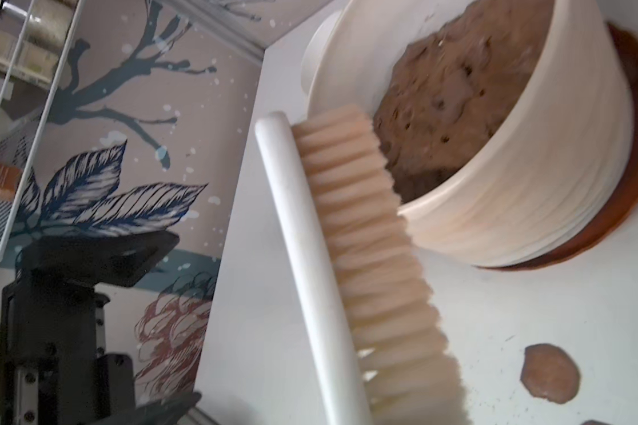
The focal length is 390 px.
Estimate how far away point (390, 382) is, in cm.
8.8
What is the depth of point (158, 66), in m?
0.76
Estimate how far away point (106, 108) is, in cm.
70.4
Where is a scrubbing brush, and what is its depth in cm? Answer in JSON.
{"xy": [387, 370], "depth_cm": 8.9}
